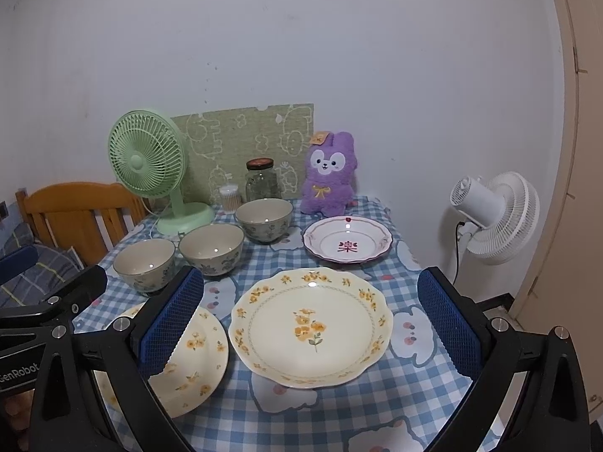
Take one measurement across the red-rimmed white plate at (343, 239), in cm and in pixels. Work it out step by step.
Real span ≈ 17.5 cm
Opposite edges: (303, 239), (392, 239)
Span in the image = 392 - 303 = 89 px
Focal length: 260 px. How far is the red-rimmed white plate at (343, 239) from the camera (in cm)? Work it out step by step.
Depth = focal length · real span / span in the image = 260 · 17.5 / 89 = 51.1 cm
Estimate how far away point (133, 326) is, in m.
0.06
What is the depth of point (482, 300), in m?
1.03
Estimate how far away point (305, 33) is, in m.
0.60
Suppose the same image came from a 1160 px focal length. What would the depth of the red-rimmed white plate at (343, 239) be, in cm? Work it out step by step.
Depth = focal length · real span / span in the image = 1160 · 17.5 / 89 = 228.1 cm
